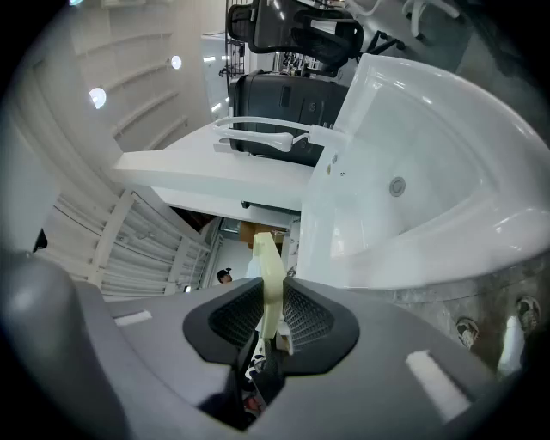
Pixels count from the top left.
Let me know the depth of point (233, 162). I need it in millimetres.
Around 766 millimetres.

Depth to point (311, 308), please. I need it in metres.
Roughly 0.071 metres from the viewpoint.

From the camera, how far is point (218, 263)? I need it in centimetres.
Point (218, 263) sits about 282.6 centimetres away.

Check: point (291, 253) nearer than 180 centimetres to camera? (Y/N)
Y.

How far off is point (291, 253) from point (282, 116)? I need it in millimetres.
approx 850 millimetres

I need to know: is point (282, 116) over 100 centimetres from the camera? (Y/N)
N.

